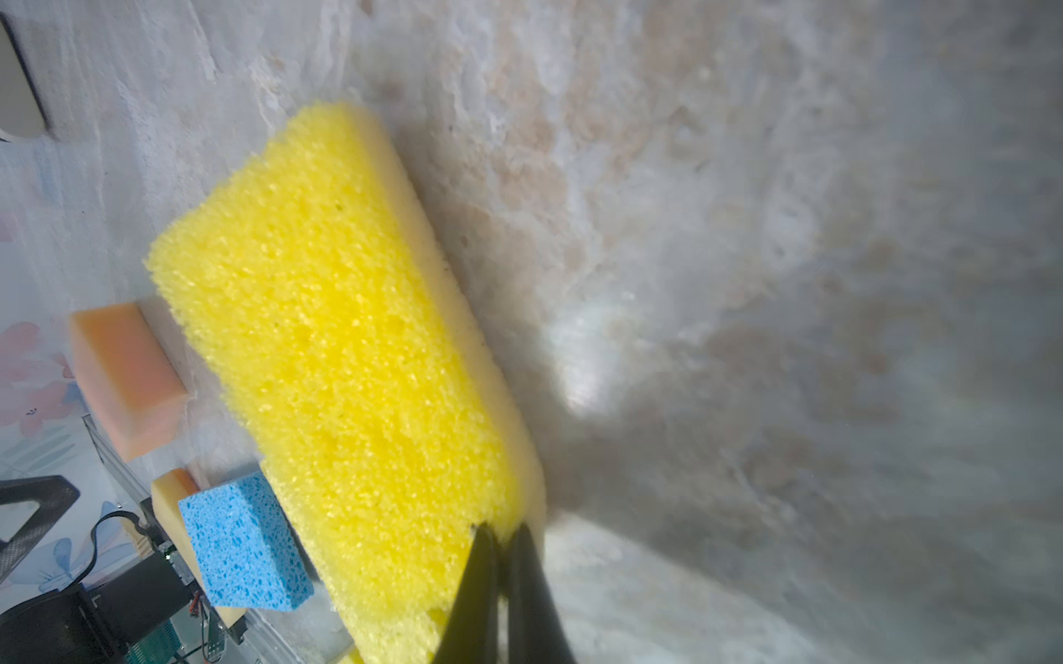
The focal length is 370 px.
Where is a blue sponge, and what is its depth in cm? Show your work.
Pixel: (252, 570)
Edge pixels: (221, 484), (265, 608)
Size in pixels = sqrt((265 - 221)^2 + (608 - 484)^2) = 132 px
True size: about 7.7 cm
Distance = focal length * true size / size in pixels = 370 * 7.7 / 132 = 21.6 cm
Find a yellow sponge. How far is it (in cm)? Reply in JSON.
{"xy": [308, 286], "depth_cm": 8.7}
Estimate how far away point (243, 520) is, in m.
0.214
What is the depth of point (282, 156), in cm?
8.1
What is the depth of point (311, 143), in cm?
7.8
